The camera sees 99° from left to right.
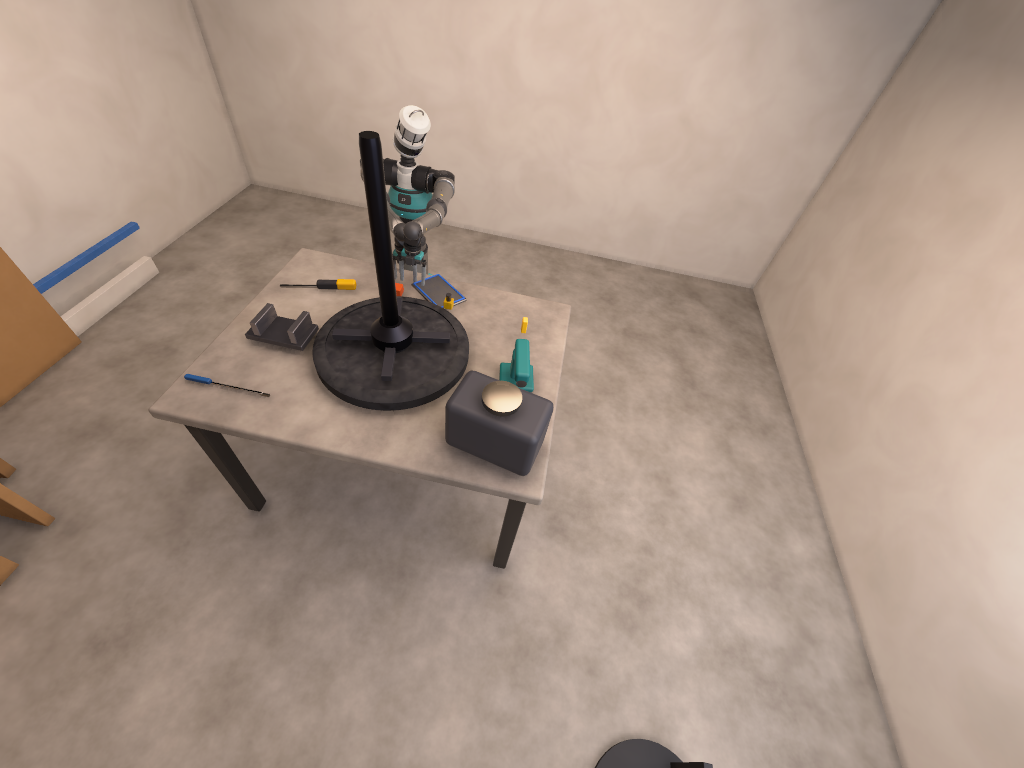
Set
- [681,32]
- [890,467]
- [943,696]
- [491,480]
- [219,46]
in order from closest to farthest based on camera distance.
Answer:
[491,480] → [943,696] → [890,467] → [681,32] → [219,46]

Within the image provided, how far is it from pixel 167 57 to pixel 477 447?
11.615ft

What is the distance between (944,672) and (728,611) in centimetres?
71.5

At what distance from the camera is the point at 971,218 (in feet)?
6.206

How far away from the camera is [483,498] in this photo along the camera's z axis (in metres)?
2.198

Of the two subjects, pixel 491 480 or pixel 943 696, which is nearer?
pixel 491 480

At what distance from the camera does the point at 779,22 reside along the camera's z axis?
2.511 metres

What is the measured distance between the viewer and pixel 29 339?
226.5cm

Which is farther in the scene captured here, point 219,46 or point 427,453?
point 219,46

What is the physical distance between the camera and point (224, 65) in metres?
3.217

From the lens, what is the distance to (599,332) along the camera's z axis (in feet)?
10.301

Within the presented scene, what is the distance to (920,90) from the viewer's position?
2.345 meters

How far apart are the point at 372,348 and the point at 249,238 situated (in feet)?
8.268

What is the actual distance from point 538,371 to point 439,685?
4.147 ft

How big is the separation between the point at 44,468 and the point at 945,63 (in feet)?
15.818

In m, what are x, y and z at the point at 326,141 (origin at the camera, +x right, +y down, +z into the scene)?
(-1.482, -1.938, 3.492)

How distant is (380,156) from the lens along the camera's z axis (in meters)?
1.130

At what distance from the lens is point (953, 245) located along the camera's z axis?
1949 millimetres

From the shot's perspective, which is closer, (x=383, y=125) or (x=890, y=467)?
(x=890, y=467)

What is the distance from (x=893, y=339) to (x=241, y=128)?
4.686 m

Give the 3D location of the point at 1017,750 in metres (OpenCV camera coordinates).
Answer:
(1.565, 1.135, 1.353)

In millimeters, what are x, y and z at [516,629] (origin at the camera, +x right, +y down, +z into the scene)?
(19, 1029, 1832)

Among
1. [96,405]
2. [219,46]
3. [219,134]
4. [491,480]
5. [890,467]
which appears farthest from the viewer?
[219,134]
